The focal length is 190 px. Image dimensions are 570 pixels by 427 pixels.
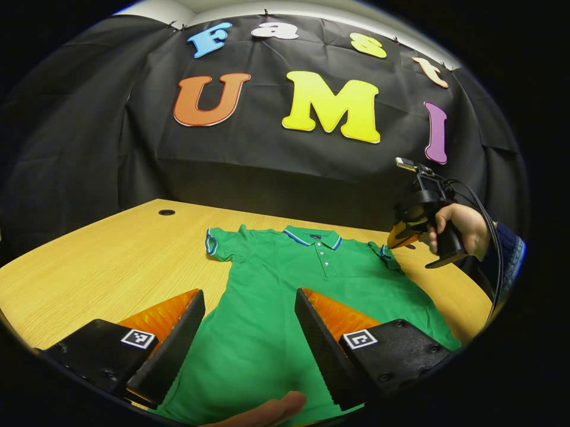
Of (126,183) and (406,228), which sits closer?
(406,228)

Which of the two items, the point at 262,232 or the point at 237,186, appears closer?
the point at 262,232

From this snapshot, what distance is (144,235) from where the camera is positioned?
33.4 cm

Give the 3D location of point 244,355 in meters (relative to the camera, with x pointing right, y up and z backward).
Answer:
(-0.033, -0.163, -0.137)

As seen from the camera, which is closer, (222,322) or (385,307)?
(222,322)

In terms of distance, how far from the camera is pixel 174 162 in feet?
1.901

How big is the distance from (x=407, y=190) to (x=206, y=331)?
0.752 m

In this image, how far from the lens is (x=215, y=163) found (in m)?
0.589

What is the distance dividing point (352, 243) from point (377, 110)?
1.739ft

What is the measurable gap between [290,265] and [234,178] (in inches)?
15.71

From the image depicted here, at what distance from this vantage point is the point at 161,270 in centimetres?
24.3

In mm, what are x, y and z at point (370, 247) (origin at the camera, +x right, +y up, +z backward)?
(246, -104, -493)

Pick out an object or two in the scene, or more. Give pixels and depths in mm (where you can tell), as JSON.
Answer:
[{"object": "green shirt", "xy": [292, 296]}, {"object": "counter", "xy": [113, 261], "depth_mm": 216}]

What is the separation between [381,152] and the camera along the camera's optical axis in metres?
0.561

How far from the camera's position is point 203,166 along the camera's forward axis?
59.1 centimetres

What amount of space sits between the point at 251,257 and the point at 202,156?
1.480 feet

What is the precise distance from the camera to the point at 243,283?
265 mm

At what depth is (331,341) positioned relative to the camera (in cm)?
7.4
